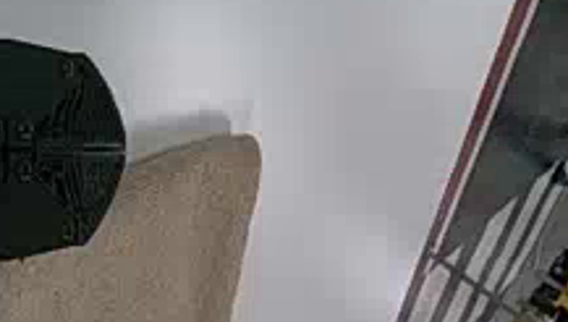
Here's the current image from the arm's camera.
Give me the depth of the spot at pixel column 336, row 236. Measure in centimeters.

Around 49.4 centimeters

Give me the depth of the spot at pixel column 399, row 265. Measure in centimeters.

Around 67.4 centimeters

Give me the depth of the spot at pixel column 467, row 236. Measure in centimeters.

Around 409.2 centimeters

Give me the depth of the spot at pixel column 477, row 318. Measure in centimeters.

Around 602.6 centimeters

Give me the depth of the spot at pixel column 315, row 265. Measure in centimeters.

Around 49.6 centimeters

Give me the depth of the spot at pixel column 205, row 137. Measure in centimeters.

Around 29.7 centimeters

